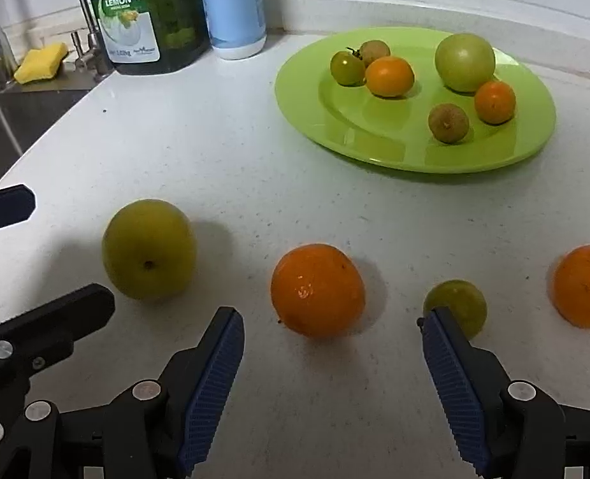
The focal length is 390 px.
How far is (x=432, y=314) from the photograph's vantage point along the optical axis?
111mm

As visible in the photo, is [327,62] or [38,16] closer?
[327,62]

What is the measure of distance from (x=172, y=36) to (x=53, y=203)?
7.88 inches

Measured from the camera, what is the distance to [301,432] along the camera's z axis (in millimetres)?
147

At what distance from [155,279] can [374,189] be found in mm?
134

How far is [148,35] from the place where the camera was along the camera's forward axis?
0.328 meters

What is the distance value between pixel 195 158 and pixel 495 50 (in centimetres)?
28.2

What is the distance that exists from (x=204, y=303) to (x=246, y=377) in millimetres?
45

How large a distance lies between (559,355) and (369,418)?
0.308 ft

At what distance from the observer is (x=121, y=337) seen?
7.20 inches

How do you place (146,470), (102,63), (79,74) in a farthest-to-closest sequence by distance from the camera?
1. (79,74)
2. (102,63)
3. (146,470)

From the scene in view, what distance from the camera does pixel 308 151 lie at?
25.8cm

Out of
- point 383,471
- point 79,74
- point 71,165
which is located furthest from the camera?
point 79,74

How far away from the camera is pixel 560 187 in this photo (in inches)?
8.39

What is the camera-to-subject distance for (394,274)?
19.0cm

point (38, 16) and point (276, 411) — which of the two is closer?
point (276, 411)

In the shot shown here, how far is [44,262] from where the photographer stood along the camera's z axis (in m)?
0.220

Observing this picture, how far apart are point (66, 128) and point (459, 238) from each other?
0.353 metres

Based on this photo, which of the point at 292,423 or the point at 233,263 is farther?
the point at 233,263

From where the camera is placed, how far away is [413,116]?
0.871 feet

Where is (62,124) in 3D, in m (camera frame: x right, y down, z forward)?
(-0.235, -0.108, 0.331)

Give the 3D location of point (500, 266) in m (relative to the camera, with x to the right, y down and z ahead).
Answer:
(0.106, 0.016, 0.184)

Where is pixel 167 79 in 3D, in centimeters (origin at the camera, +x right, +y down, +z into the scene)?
(-13.0, -15.6, 35.6)
